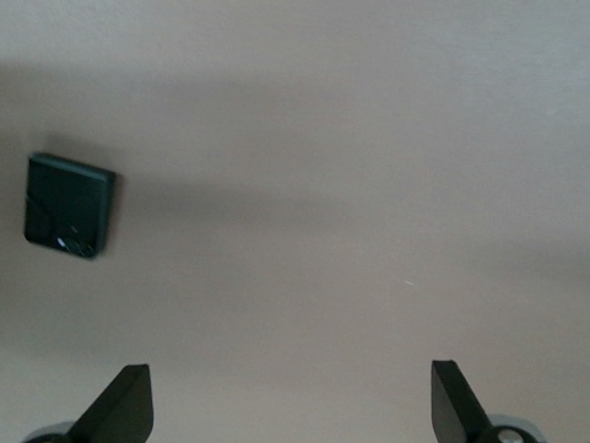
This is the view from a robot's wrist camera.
Do you think the point at (171, 282) or the point at (570, 77) is closer to the camera?
[A] the point at (570, 77)
[B] the point at (171, 282)
[A]
Okay, the point at (562, 120) versus the point at (227, 301): which one's closer to the camera?
[A] the point at (562, 120)
[B] the point at (227, 301)
[A]
Say the depth of the point at (572, 357).
[A] 195 mm
[B] 412 mm
[B]
